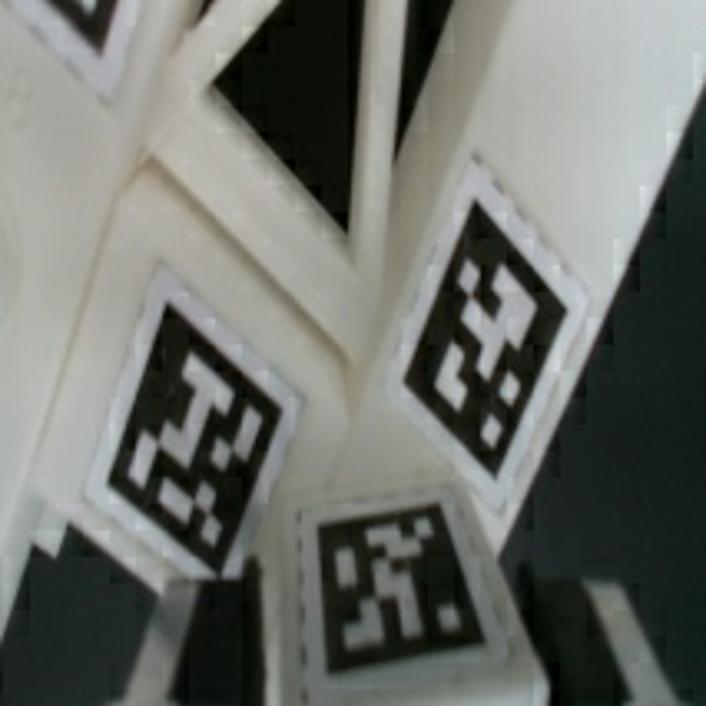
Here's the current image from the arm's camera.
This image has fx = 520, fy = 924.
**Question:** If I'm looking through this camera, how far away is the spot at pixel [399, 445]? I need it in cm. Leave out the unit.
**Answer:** 8.3

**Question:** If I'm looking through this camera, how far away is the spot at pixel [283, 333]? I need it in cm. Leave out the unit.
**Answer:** 7.9

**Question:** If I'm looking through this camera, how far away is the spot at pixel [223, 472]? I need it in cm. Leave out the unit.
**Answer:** 8.0

